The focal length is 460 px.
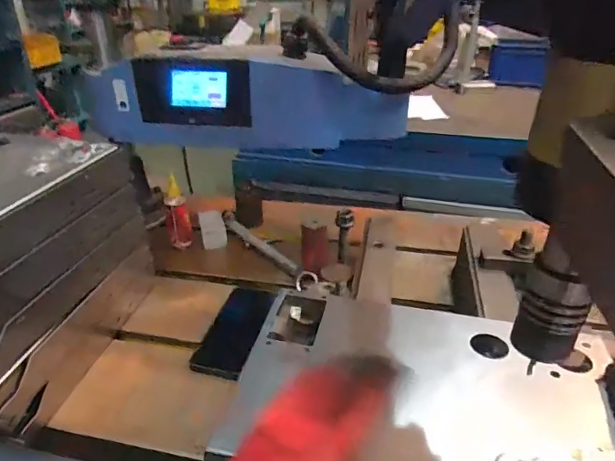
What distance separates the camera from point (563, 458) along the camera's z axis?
326 millimetres

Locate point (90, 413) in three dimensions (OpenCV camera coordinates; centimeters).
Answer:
(-24.7, 20.7, 49.5)

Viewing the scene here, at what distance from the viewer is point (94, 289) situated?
52.4 cm

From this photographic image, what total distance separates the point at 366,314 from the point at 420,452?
137 millimetres

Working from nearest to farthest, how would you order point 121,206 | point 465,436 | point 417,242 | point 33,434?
point 465,436, point 33,434, point 121,206, point 417,242

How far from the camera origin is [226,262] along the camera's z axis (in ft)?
2.525

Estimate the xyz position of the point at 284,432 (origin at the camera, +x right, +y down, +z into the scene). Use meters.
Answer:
(-0.014, 0.120, 0.265)

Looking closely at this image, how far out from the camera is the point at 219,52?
74.3cm

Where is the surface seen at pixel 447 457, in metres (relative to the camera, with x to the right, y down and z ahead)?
(0.103, 0.167, 0.335)

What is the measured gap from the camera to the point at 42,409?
0.465 m

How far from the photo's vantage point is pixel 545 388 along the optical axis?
37.7cm

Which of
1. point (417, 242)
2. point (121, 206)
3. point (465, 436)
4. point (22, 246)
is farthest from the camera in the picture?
point (417, 242)

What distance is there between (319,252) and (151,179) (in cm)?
44.9

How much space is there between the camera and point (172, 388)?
0.535 m

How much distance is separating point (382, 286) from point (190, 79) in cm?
48.8

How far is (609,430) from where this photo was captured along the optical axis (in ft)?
1.114

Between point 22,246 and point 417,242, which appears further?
point 417,242

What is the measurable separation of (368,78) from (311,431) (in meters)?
0.541

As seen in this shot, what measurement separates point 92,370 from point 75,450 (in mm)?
90

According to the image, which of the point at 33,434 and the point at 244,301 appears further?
the point at 244,301

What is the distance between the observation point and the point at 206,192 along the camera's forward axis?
1.095 m

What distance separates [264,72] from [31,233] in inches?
17.94

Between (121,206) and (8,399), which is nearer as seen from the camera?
(8,399)
